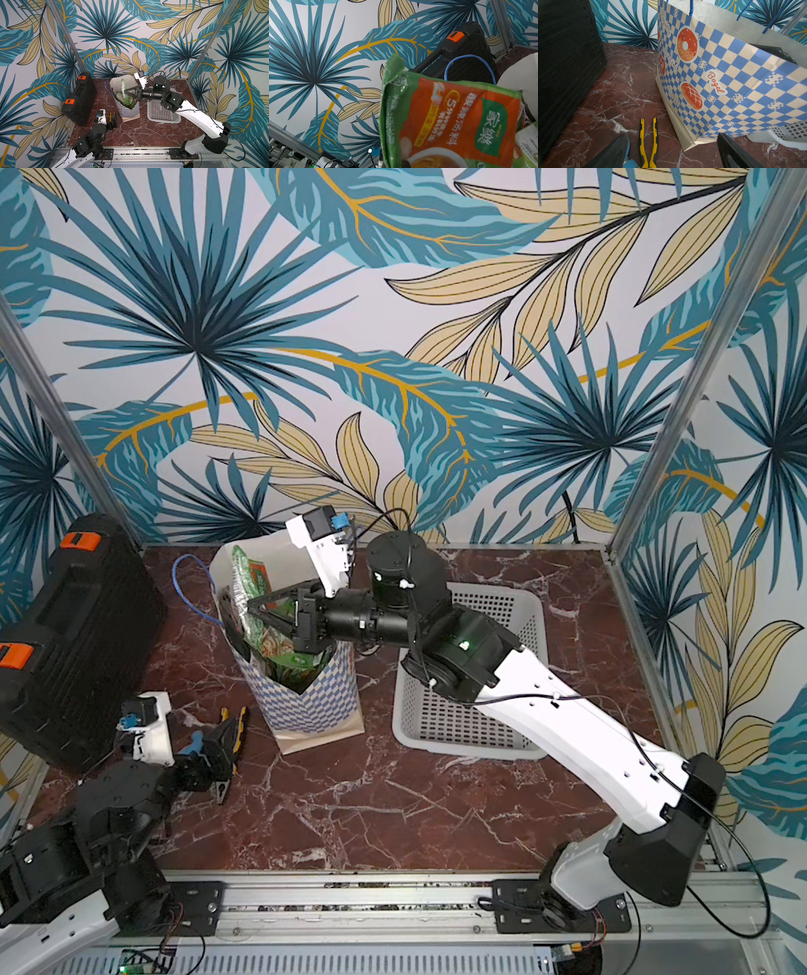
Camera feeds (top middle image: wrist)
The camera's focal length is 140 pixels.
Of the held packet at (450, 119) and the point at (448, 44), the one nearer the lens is the held packet at (450, 119).
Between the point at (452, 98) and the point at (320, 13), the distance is 53 centimetres.
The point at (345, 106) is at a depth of 61 centimetres.
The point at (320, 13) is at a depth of 46 centimetres.
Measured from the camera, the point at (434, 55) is 48 centimetres away.
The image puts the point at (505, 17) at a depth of 65 centimetres.
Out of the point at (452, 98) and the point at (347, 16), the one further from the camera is the point at (347, 16).
